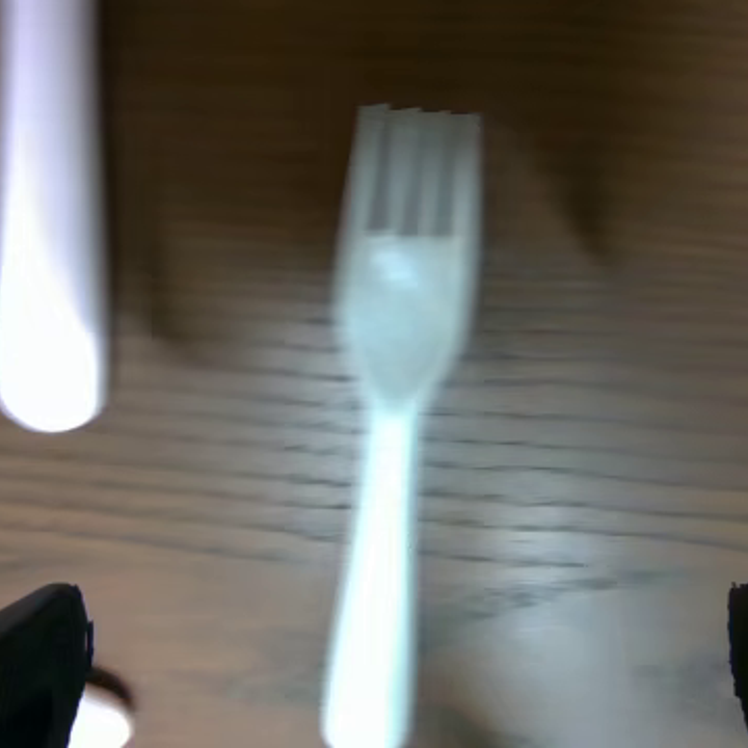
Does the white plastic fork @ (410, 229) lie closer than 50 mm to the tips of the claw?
no
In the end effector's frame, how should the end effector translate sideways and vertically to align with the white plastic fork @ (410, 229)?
left: 2 mm; up: 39 mm
